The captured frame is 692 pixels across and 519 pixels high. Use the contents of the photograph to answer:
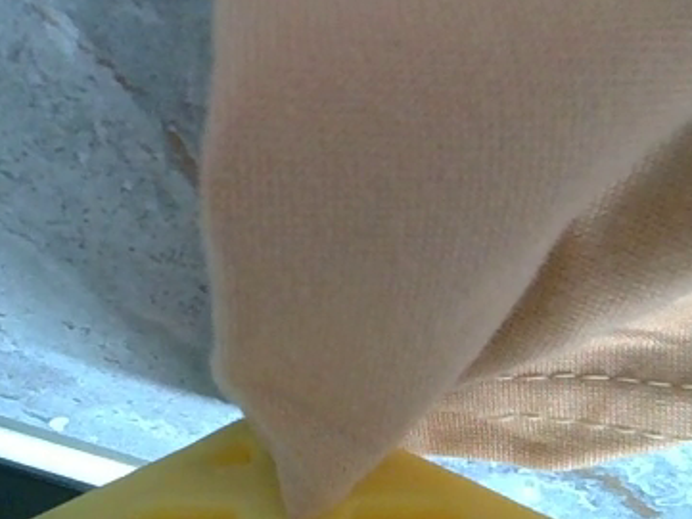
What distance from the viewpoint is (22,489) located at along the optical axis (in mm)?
117

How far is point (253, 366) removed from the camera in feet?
0.250

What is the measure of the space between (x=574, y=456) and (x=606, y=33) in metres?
0.063

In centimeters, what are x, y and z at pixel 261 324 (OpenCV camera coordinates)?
(-0.8, 0.6, 7.3)

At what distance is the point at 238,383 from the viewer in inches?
3.08

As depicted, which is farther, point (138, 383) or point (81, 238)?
point (138, 383)

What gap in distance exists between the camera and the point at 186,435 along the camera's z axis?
0.349ft

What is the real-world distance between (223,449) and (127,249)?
0.024 meters

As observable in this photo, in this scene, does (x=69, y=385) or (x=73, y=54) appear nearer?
(x=73, y=54)

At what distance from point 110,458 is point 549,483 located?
0.064m

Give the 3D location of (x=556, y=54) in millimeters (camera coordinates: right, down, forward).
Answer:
(16, -16, 57)

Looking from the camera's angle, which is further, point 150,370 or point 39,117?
point 150,370

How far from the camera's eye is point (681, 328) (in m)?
0.087

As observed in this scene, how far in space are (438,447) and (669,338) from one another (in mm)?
32

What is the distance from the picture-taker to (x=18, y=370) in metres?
0.095

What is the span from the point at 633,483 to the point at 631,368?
32mm

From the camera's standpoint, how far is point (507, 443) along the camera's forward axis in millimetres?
101

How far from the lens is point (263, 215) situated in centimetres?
6.5

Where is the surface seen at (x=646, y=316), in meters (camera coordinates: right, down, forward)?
(0.031, 0.006, 0.081)

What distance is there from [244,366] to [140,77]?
0.031 m

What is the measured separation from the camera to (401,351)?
0.240ft
